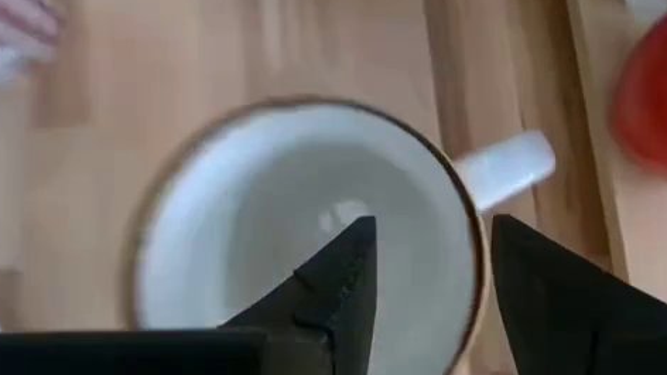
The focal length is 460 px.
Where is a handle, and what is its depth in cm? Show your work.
Position in the image: (500, 170)
Opposite edges: (497, 145), (520, 190)
Apparent span = sqrt((520 - 497)^2 + (190 - 145)^2) = 51 px
Physical span: about 1.5 cm
Distance = focal length * physical span / apparent span = 460 * 1.5 / 51 = 13.5 cm
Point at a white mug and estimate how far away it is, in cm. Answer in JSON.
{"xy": [305, 163], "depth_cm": 12.7}
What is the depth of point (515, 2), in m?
0.252
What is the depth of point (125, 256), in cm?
23.0
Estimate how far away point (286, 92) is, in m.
0.243
